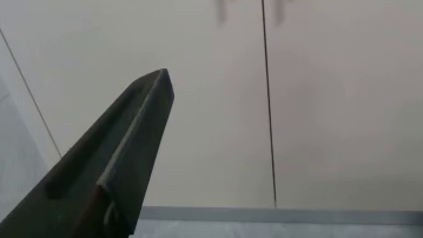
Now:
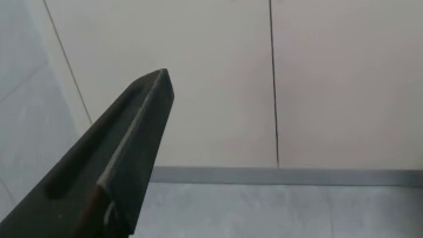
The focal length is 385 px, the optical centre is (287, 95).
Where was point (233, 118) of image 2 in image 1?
[224, 156]
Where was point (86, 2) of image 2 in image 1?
[49, 30]
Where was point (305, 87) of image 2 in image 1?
[306, 124]
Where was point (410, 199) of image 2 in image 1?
out of view
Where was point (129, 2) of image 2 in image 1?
[98, 30]
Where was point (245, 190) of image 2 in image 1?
[239, 229]
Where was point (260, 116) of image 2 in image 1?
[255, 154]
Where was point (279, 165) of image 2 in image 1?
[277, 205]
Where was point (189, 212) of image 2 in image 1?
out of view
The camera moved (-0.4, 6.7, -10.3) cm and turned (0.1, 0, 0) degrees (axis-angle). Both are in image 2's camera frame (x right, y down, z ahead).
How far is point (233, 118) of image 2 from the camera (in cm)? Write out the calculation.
Same point in image 1: (224, 156)
Lens distortion: small
With the camera's turn undone = (224, 156) rotated by (-0.1, 0, 0) degrees = (224, 157)
Parallax in y = 157 - 118 = 39 px
Pixels from centre = 157 - 95 = 62 px
Depth = (focal length * move down - pixels from centre * move ahead) / parallax = (385 * 6.7 - 62 * (-10.3)) / 39 = (2579.5 - (-638.6)) / 39 = 3218.1 / 39 = 82.5 cm
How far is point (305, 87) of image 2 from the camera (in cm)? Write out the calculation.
Same point in image 1: (306, 124)
Lens distortion: small
With the camera's turn undone = (306, 124) rotated by (-0.1, 0, 0) degrees = (306, 125)
Parallax in y = 125 - 87 = 38 px
Pixels from centre = 125 - 95 = 30 px
Depth = (focal length * move down - pixels from centre * move ahead) / parallax = (385 * 6.7 - 30 * (-10.3)) / 38 = (2579.5 - (-309)) / 38 = 2888.5 / 38 = 76.0 cm
